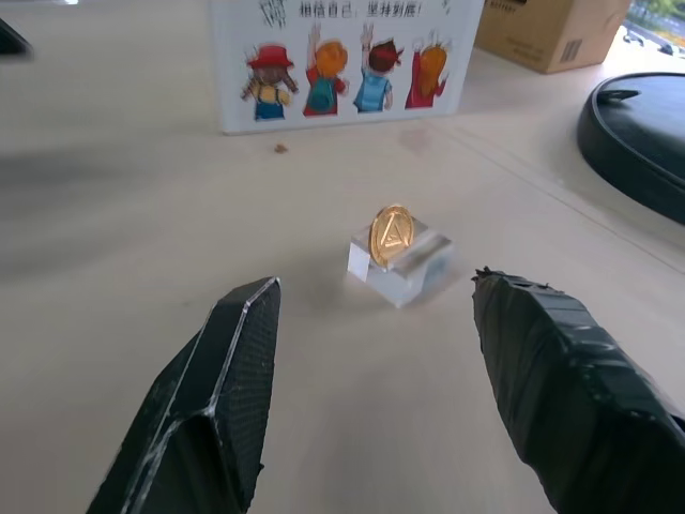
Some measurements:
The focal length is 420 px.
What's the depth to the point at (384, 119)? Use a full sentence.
The camera depth at the point at (384, 119) is 0.279 m.
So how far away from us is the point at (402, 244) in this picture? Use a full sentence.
The point at (402, 244) sits 0.163 m from the camera.
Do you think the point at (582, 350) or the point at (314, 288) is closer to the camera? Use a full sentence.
Between the point at (582, 350) and the point at (314, 288), the one more in the foreground is the point at (582, 350).
